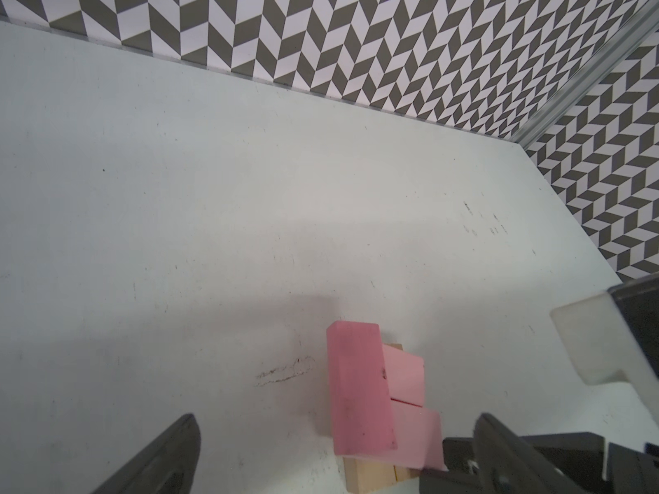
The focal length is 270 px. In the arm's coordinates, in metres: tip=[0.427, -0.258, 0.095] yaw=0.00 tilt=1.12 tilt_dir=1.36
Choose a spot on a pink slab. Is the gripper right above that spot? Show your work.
Pink slab: at (362, 417)
Going straight down, the gripper lands at: (273, 445)
Offset right in the image ≈ 0.037 m
Offset up in the image ≈ 0.010 m
Image right, in the arm's axes = (cos(yaw), sin(yaw)) = (cos(0.00), sin(0.00)) = (1.000, 0.000)
Image up, in the arm's axes = (-sin(yaw), cos(yaw)) = (0.000, 1.000)
Move = offset right × image right + offset up × image up = 0.037 × (1.000, 0.000) + 0.010 × (0.000, 1.000) = (0.037, 0.010) m
Target = tip + move = (0.427, -0.258) + (0.037, 0.010) = (0.464, -0.248) m
Distance to move = √(0.037² + 0.010²) = 0.038 m
Lined up (within 0.02 m)? 0.038 ≥ 0.02, so no
